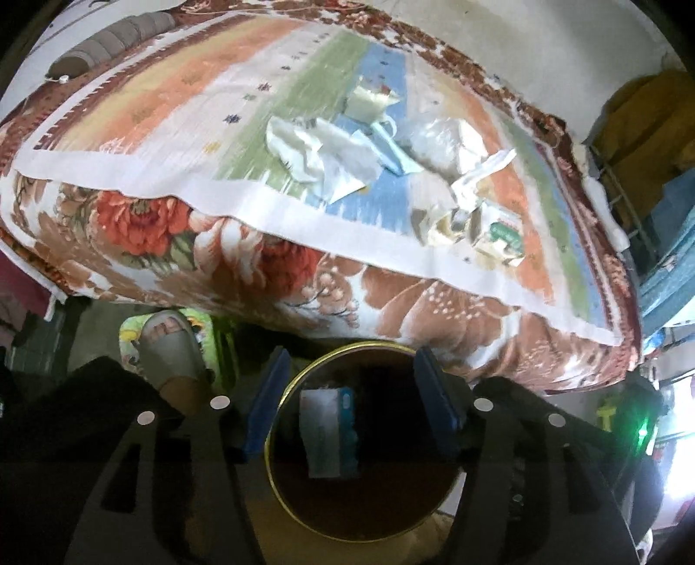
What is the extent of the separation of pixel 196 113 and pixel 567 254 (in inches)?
29.91

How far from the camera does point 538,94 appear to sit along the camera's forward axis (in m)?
0.804

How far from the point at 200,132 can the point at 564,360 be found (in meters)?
0.659

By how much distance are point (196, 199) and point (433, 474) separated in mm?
433

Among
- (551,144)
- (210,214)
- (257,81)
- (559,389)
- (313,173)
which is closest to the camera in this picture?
(210,214)

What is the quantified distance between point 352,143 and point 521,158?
65.3 cm

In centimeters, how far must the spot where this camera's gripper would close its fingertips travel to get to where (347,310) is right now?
13.2

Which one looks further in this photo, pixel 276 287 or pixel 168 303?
pixel 168 303

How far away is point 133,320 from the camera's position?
1.322 feet

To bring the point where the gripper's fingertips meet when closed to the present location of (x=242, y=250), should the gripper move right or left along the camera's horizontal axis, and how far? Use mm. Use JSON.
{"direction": "left", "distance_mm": 99}

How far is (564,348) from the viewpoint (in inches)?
13.63

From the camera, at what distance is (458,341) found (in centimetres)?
30.0

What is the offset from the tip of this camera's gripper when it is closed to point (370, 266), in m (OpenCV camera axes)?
(0.018, -0.055, 0.128)

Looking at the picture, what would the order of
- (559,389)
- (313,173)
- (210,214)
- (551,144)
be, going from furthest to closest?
1. (551,144)
2. (559,389)
3. (313,173)
4. (210,214)

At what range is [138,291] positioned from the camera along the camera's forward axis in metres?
0.348

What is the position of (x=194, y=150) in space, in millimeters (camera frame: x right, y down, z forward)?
(-179, -156, 237)

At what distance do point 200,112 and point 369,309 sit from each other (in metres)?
0.339

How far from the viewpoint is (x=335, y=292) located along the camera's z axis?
0.252 metres

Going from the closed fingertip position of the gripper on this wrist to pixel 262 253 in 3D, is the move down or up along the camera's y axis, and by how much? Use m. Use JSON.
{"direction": "up", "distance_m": 0.066}

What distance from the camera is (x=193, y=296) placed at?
0.942ft

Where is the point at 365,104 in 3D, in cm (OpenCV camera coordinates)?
(1.9, -25.6, 31.0)

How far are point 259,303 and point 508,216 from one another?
1.188ft

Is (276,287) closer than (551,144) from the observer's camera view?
Yes

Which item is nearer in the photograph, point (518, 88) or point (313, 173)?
point (313, 173)

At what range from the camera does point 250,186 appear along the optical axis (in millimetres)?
235

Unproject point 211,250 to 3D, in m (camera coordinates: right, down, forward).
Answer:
(-0.130, -0.034, 0.222)

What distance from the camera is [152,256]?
0.713 ft
